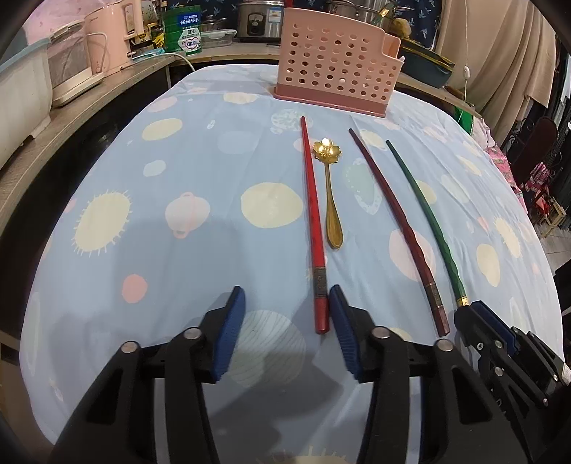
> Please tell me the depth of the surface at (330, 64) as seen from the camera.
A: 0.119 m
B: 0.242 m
B
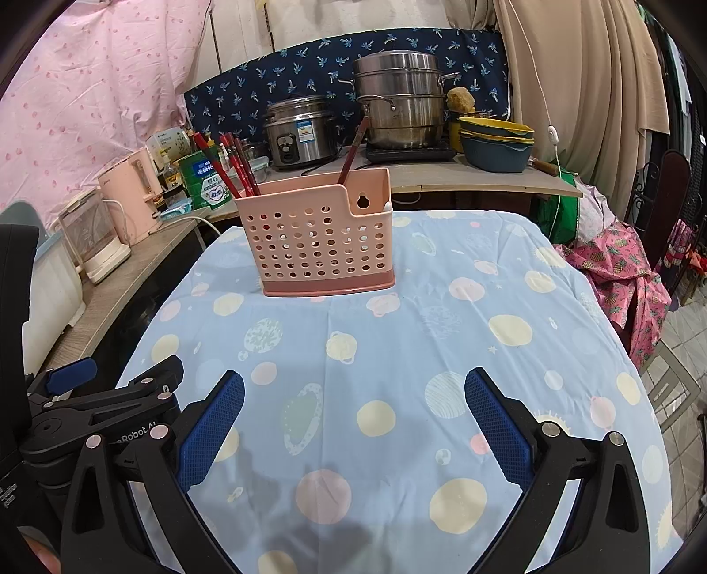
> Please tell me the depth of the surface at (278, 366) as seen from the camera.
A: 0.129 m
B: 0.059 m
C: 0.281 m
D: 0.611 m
C
